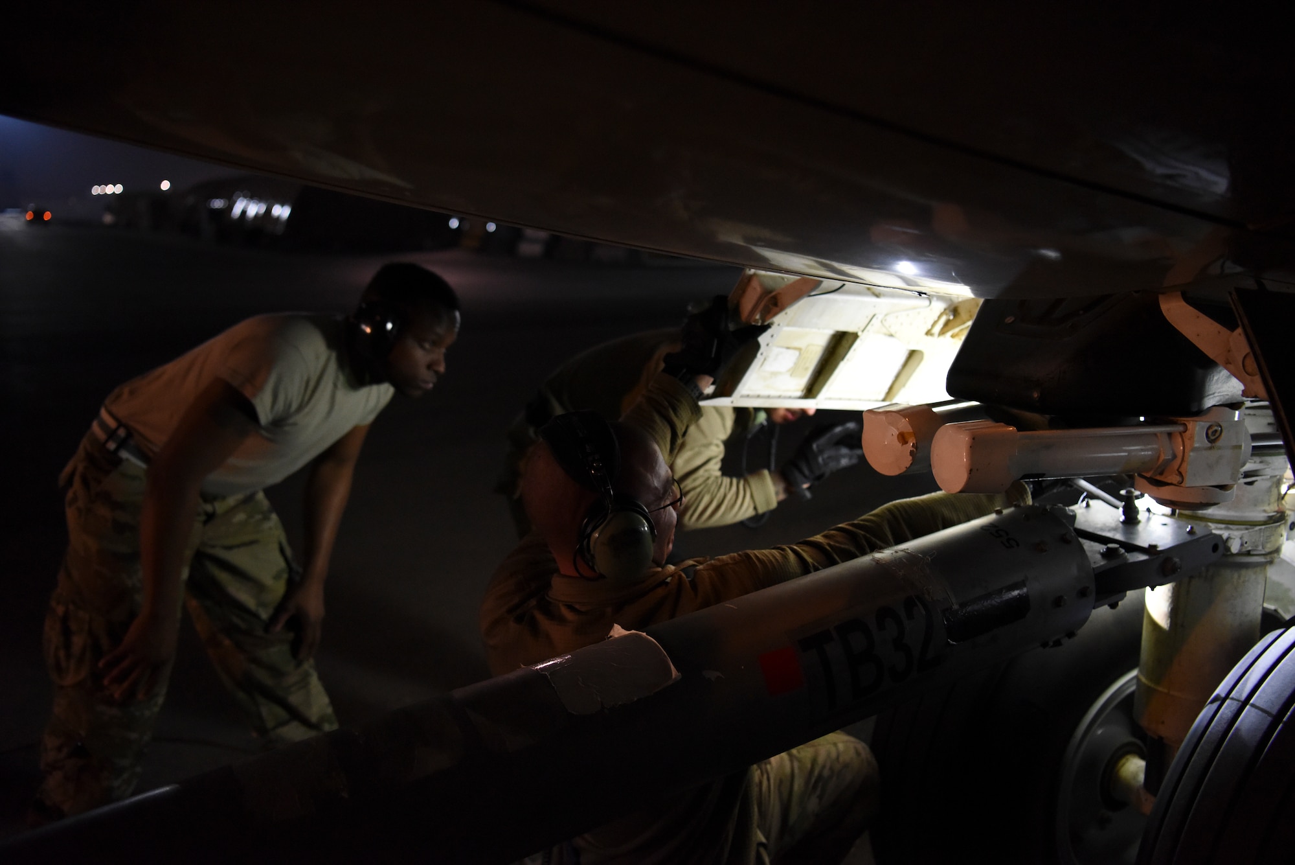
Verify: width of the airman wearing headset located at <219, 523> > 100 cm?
Nope
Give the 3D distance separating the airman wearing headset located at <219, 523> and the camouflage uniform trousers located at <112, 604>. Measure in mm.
242 mm
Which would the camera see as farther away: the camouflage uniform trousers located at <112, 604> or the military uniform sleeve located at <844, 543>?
The camouflage uniform trousers
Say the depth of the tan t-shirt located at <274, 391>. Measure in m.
1.915 m
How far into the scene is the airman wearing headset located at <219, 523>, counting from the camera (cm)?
210.7 cm
